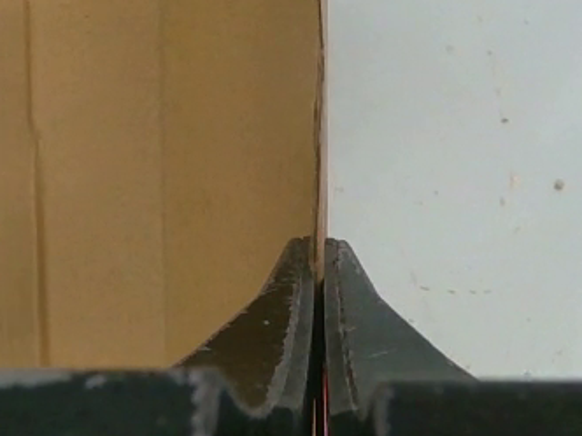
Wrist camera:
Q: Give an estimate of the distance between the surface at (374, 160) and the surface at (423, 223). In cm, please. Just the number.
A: 4.6
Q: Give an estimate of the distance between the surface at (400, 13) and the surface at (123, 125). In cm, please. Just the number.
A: 18.6
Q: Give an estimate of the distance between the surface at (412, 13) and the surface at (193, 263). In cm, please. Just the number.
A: 20.9
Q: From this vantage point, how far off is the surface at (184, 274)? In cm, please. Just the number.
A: 26.2
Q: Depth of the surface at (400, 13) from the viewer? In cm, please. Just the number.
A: 38.0
